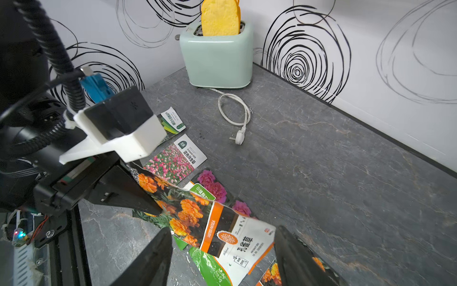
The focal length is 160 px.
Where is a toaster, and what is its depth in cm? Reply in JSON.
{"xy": [218, 57], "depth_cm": 48.1}
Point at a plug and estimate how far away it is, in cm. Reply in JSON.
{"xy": [238, 140], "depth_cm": 42.6}
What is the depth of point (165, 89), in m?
0.62
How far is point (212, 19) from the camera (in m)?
0.44
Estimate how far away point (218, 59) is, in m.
0.49
